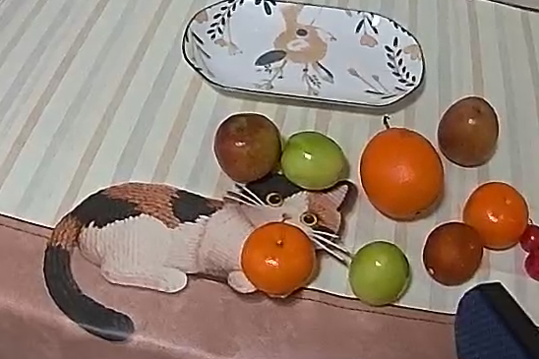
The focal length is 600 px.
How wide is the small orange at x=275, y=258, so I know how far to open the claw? ~2.5 inches
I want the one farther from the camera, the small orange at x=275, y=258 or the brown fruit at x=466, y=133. the brown fruit
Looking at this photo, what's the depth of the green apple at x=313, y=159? ~21.8 inches
